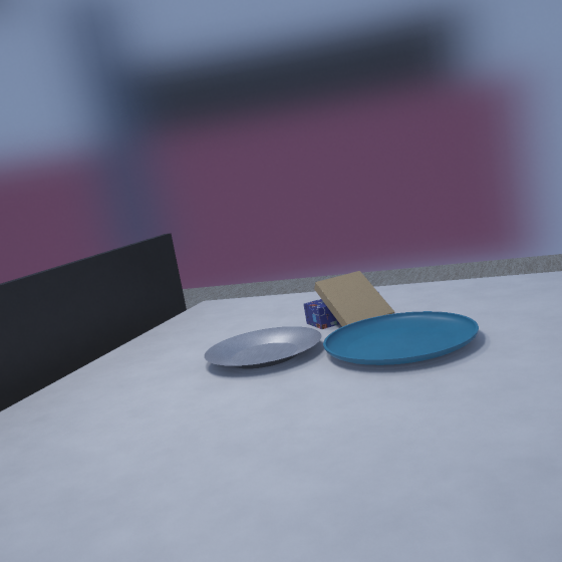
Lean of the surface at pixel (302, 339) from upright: 68°
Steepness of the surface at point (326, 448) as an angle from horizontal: 0°
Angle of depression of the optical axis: 10°
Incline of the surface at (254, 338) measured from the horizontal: 21°
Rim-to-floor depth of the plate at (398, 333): 1.7 cm
